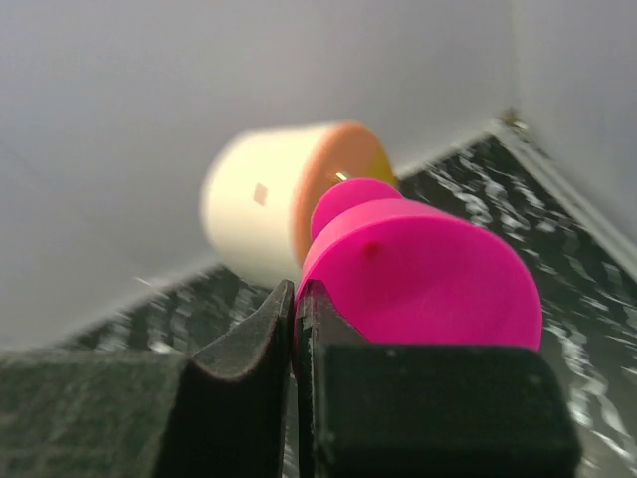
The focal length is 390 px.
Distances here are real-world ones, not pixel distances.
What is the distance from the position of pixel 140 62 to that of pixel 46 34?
11.5 centimetres

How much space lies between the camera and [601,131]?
49.0cm

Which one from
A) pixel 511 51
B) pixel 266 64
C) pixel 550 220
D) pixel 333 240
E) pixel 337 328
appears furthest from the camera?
pixel 511 51

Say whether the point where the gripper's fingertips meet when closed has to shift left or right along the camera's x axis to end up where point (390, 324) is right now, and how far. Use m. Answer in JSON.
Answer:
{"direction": "right", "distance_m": 0.038}

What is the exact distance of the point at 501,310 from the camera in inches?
5.75

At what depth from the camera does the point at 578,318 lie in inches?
17.84

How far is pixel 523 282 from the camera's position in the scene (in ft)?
0.456

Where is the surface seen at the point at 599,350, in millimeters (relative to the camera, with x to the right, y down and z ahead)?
(308, 118, 425)

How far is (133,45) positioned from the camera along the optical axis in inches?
21.20

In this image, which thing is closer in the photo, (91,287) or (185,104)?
(185,104)

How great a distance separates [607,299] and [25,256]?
0.946 metres

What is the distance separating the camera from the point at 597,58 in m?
0.441

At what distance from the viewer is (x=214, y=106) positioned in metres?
0.617

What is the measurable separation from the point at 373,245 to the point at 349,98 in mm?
548

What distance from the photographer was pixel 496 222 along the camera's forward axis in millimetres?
576

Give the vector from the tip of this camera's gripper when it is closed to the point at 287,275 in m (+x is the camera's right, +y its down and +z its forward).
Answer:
(-0.031, 0.023, 0.328)

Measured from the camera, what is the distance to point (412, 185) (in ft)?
2.267

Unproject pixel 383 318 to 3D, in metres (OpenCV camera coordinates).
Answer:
(0.027, 0.032, 0.167)

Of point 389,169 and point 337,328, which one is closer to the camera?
point 337,328

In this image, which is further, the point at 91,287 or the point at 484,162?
the point at 91,287

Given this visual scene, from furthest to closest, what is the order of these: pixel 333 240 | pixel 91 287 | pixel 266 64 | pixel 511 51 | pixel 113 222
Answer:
1. pixel 91 287
2. pixel 113 222
3. pixel 511 51
4. pixel 266 64
5. pixel 333 240

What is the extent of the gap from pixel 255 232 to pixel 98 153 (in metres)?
0.359

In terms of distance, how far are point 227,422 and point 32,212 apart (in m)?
0.806

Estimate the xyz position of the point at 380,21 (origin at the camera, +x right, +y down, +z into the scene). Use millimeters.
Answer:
(90, -325, 571)

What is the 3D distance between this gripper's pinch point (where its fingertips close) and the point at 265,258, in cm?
33.4

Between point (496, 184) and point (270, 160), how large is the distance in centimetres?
37.1

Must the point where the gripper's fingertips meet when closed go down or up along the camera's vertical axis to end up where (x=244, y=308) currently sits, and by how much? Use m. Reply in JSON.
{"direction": "down", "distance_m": 0.098}
